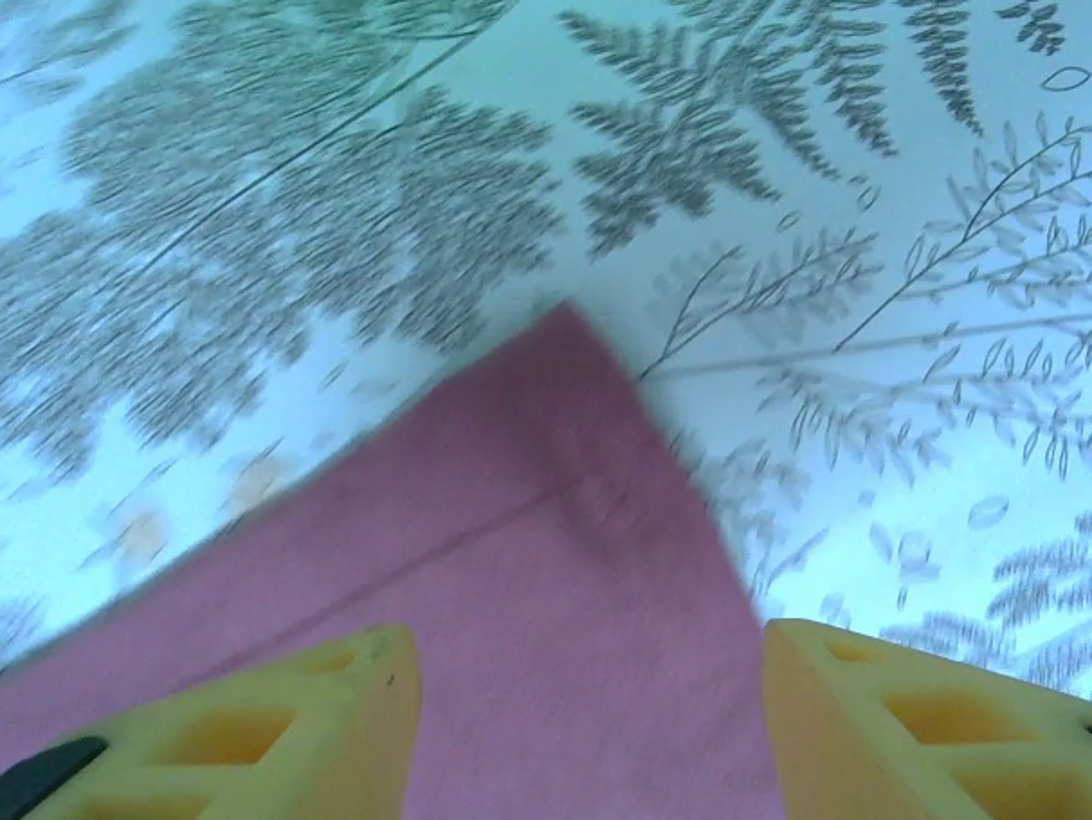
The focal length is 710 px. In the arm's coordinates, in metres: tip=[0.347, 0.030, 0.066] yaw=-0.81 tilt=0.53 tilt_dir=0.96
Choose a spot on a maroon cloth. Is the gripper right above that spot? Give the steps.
Maroon cloth: at (523, 521)
Spot straight below the gripper: (617, 578)
Offset right in the picture ≈ -0.019 m
Offset up in the picture ≈ 0.012 m
Picture right, in the arm's axes = (cos(yaw), sin(yaw)) = (cos(-0.81), sin(-0.81)) = (0.689, -0.724)
Picture up, in the arm's axes = (-sin(yaw), cos(yaw)) = (0.724, 0.689)
Move = offset right · picture right + offset up · picture up = -0.019 · (0.689, -0.724) + 0.012 · (0.724, 0.689) = (-0.004, 0.022) m
Target = tip + move = (0.347, 0.030) + (-0.004, 0.022) = (0.343, 0.052) m
Distance to move = √((-0.004)² + 0.022²) = 0.022 m
Lined up (within 0.02 m)? 0.022 ≥ 0.02, so no
